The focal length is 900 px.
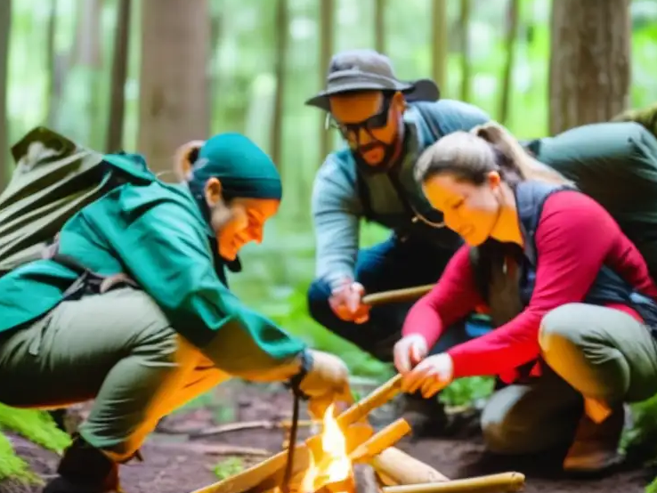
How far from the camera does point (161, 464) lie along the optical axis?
418 centimetres

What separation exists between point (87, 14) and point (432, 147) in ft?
48.7

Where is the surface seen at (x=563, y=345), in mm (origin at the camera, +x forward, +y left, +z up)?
(3476, -917, -386)

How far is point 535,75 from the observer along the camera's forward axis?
16.7 metres

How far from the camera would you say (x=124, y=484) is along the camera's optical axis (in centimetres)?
369

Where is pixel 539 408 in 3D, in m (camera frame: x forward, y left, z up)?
(3.95, -0.93, -0.72)

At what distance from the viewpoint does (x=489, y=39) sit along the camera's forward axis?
18789 millimetres

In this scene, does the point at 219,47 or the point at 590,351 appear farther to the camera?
the point at 219,47

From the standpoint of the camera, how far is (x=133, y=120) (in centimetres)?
1934

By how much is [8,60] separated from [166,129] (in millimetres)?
4406

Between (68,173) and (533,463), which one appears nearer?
(68,173)

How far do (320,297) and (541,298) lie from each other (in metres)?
1.40

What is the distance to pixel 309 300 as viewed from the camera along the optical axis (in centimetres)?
471

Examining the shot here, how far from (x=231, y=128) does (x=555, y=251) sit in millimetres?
14270

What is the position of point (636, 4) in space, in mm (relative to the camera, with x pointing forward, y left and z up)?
(11656, -3971, 3117)

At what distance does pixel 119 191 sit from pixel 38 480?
1149 mm

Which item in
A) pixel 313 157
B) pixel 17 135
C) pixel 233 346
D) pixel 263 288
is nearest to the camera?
pixel 233 346

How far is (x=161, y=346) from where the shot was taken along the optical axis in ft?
9.31

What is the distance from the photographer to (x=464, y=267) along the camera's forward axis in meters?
4.03

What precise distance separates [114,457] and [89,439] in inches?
5.6

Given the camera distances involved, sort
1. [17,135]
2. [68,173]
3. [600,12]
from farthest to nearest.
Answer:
[17,135]
[600,12]
[68,173]

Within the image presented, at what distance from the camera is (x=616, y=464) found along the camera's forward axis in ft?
12.6

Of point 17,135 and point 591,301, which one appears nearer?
point 591,301
